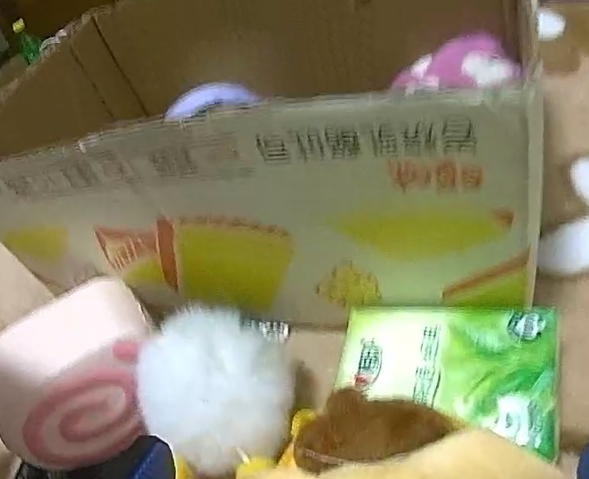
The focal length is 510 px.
Input: Say how far the open cardboard box near (296, 212) is from the point at (291, 165).
Output: Roughly 0.8 inches.
Input: Say how far the point at (128, 345) is from the green tissue pack near (463, 378).
Output: Roughly 4.8 inches.
Input: Say how far the point at (128, 310) is from the point at (266, 348).
Output: Roughly 2.5 inches.
Input: Say how far the point at (386, 224) is from the point at (255, 342).
Output: Roughly 2.5 inches.
Input: From where this photo was taken, how far away is the green tissue pack near (463, 378)?
Output: It's about 5.8 inches away.
Input: Which is at a greater distance from the camera, the open cardboard box near (296, 212) or the point at (250, 114)?
Output: It's the open cardboard box near (296, 212).
Input: Distance of the point at (255, 342) from the lens?
Output: I'd say 6.9 inches.
